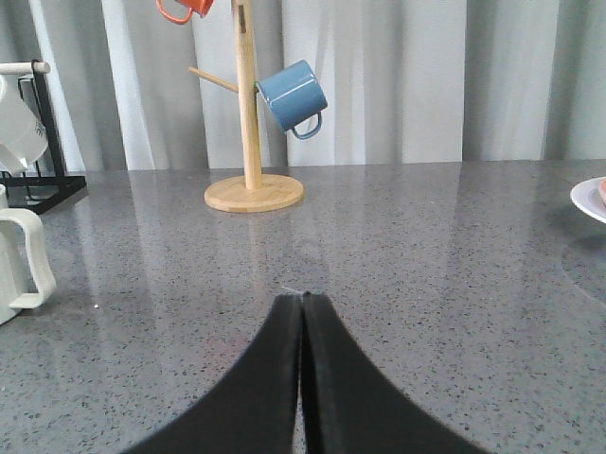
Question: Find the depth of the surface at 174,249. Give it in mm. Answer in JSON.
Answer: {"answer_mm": 479}

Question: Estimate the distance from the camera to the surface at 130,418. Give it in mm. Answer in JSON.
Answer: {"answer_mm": 265}

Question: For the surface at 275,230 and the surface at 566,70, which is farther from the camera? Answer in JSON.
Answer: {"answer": "surface at 566,70"}

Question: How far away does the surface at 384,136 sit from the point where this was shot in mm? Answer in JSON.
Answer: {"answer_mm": 755}

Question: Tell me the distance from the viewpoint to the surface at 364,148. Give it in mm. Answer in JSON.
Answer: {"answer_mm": 755}

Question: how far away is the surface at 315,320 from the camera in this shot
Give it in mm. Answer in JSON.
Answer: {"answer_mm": 98}

